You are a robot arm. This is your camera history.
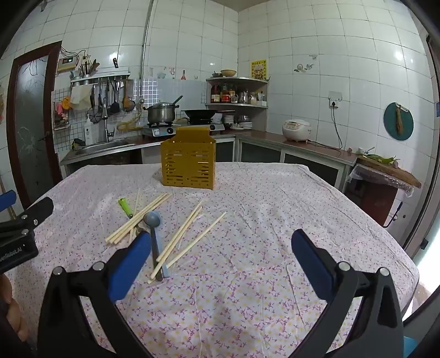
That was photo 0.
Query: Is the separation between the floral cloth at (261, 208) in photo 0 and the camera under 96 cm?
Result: yep
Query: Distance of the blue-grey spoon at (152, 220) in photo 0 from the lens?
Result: It's 31.6 cm away.
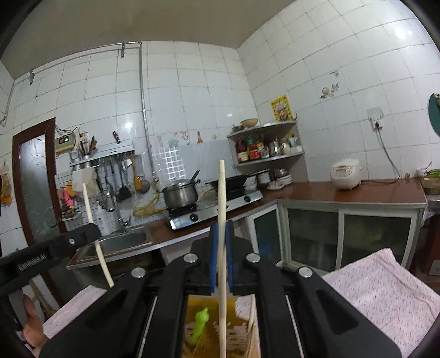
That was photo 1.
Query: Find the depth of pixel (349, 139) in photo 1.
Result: 110.3 cm.
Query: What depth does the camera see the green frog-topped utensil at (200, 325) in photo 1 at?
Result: Close to 16.8 cm.
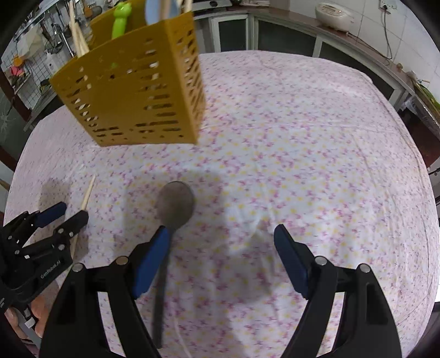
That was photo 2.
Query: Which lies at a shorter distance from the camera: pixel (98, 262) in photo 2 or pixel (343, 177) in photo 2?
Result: The closer one is pixel (98, 262) in photo 2.
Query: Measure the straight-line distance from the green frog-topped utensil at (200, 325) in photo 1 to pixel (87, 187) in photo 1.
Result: Somewhere around 127.7 cm.
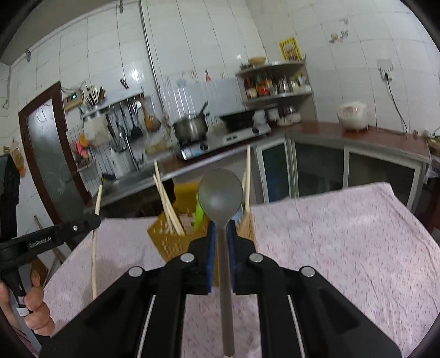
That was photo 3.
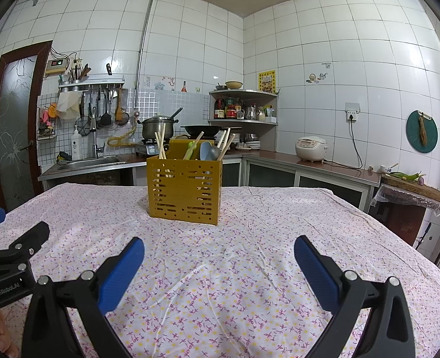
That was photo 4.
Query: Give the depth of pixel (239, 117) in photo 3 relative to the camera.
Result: Roughly 125.8 cm.
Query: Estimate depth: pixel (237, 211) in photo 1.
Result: The depth is 113.9 cm.
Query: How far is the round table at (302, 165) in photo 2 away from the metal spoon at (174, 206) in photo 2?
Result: It comes to 13.3 cm.
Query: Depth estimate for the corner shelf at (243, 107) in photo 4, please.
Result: I'd say 199.1 cm.
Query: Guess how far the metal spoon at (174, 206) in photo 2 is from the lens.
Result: Approximately 15.1 cm.
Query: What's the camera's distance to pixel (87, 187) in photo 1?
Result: Its depth is about 98.3 cm.
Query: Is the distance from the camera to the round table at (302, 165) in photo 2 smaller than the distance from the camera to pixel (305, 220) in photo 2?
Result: nope
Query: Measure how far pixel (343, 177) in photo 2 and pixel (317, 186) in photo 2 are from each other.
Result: Just about 3.8 cm.
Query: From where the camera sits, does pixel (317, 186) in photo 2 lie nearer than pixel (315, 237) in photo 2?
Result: nope
